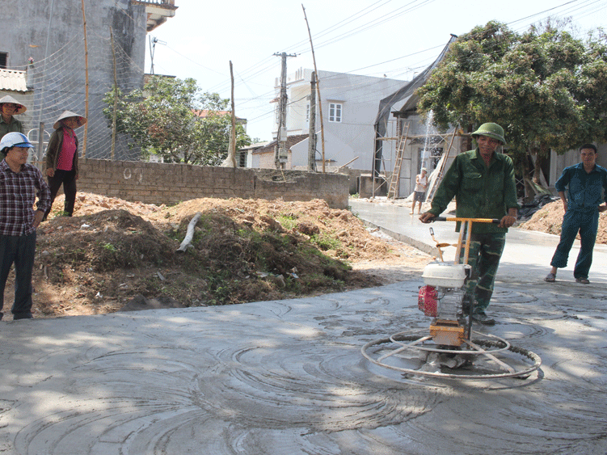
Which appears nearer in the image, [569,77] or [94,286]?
[94,286]

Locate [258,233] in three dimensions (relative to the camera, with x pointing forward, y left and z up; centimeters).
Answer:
(803, 62, -9)

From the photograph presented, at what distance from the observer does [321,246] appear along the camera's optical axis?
1022 cm

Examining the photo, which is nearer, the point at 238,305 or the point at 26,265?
the point at 26,265

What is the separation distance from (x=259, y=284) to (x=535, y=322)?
2.98 m

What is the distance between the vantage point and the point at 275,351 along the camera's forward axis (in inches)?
167

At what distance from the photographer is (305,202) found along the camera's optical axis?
13.1 metres

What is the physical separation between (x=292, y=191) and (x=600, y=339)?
459 inches

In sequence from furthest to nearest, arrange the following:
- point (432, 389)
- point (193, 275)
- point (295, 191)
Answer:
point (295, 191) > point (193, 275) > point (432, 389)

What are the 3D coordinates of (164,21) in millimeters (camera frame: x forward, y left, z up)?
(27508, 6529, 9670)

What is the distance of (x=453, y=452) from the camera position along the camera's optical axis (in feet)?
8.64

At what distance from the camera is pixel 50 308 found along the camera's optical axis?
5785mm

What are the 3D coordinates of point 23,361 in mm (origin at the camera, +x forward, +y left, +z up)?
(3742, 1803, -865)

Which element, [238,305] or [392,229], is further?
[392,229]

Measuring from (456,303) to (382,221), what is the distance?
38.9 feet

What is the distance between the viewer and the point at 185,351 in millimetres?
4207

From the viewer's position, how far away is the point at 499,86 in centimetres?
1827

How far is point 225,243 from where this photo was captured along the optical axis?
24.1 ft

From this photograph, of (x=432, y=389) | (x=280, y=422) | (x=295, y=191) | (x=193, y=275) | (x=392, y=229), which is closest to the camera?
(x=280, y=422)

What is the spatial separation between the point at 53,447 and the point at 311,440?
3.77 feet

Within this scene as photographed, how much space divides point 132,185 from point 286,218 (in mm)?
4498

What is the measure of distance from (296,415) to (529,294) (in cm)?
456

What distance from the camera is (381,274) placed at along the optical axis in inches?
335
